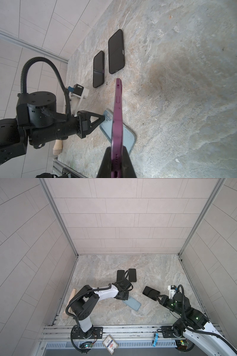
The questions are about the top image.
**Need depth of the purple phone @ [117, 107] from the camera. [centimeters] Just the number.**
9.2

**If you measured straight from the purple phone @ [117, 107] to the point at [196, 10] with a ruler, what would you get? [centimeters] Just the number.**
27.0

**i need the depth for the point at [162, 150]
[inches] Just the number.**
8.1

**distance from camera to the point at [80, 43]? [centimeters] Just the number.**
74.6

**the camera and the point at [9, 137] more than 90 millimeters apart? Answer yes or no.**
yes

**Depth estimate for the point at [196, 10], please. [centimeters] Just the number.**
22.7

